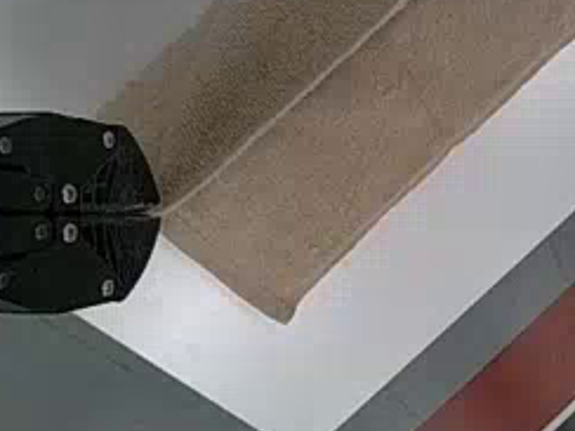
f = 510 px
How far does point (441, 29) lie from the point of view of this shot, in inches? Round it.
14 in
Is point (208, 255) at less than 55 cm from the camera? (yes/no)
yes
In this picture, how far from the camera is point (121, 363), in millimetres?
1352 mm
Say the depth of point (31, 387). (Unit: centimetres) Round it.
128 cm
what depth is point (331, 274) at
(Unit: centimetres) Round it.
42 cm
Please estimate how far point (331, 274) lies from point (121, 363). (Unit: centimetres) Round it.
109 cm
